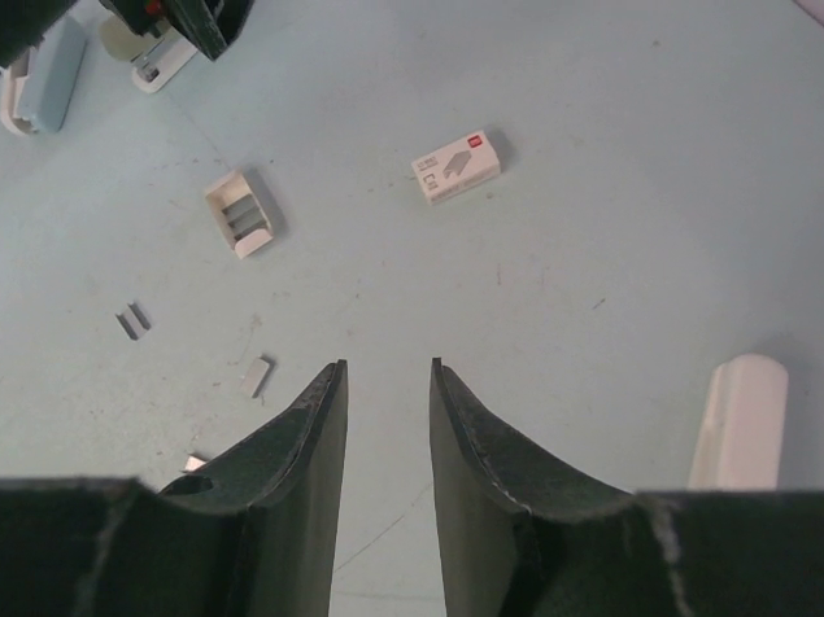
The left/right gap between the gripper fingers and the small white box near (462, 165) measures 1.9 inches right.
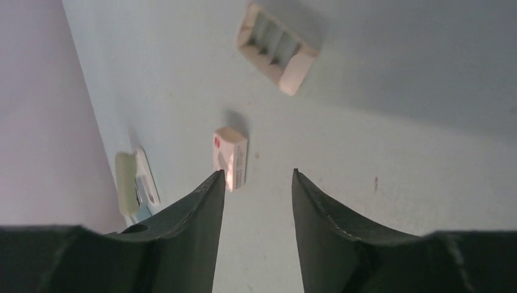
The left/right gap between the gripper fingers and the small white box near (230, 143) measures 0.9 inches left.
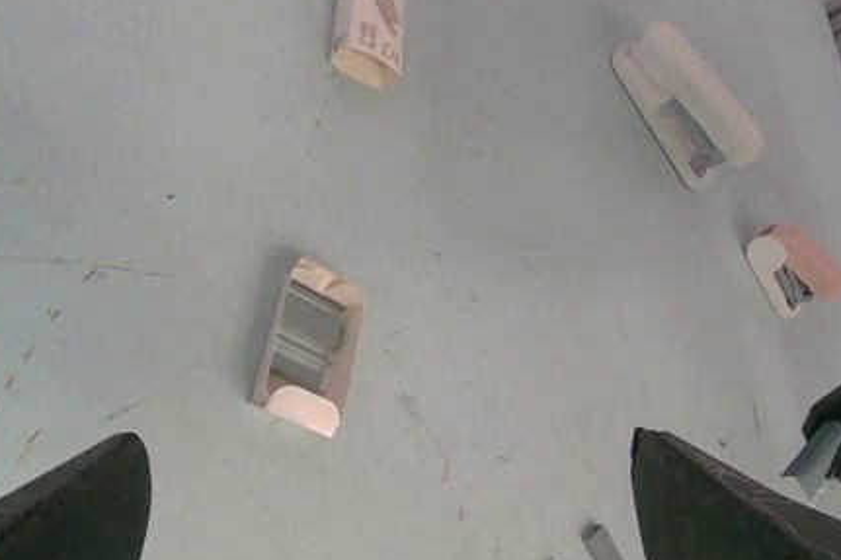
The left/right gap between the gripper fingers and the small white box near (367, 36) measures 0.4 inches left.
